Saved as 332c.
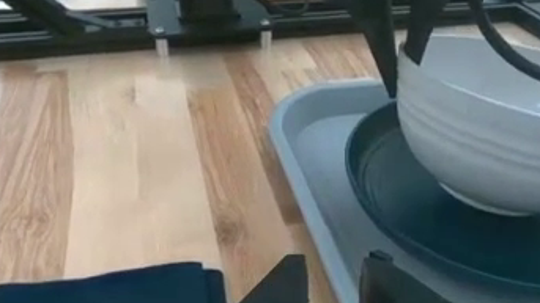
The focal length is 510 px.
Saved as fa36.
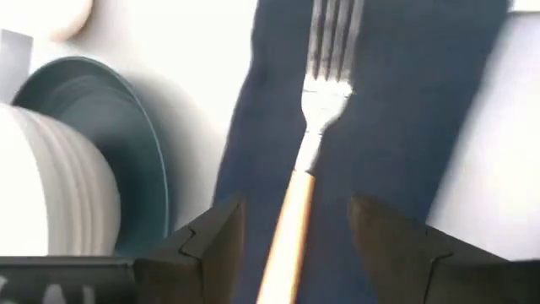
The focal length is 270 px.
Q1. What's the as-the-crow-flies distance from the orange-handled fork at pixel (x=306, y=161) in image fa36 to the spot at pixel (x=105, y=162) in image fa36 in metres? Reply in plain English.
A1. Estimated: 0.137 meters.

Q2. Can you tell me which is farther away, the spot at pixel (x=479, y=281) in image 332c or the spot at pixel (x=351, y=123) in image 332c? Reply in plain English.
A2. That's the spot at pixel (x=351, y=123) in image 332c.

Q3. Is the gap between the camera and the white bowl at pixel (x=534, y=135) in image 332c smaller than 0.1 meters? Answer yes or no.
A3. no

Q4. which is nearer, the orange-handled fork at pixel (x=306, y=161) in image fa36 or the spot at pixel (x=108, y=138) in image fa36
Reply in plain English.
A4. The orange-handled fork at pixel (x=306, y=161) in image fa36 is nearer.

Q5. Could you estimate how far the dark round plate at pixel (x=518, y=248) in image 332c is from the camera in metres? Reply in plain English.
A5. Close to 0.291 meters.

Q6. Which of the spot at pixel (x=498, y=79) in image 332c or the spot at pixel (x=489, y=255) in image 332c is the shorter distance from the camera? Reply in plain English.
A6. Looks like the spot at pixel (x=489, y=255) in image 332c.

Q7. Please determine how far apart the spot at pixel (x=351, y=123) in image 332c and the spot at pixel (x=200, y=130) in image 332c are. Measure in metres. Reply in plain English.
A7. It's about 0.121 meters.

